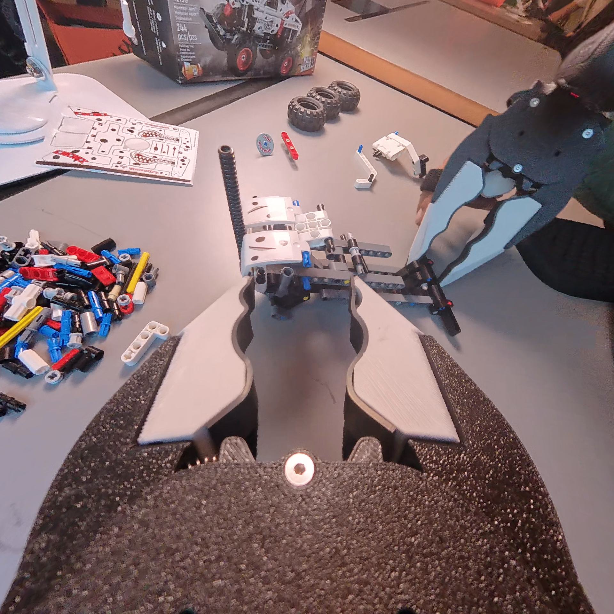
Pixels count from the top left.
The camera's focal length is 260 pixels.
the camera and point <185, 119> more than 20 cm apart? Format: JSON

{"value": true}

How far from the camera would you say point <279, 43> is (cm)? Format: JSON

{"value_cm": 40.8}

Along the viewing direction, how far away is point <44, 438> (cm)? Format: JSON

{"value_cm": 14.2}

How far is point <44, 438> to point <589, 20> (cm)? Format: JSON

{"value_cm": 390.0}

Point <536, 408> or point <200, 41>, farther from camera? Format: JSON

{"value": "point <200, 41>"}

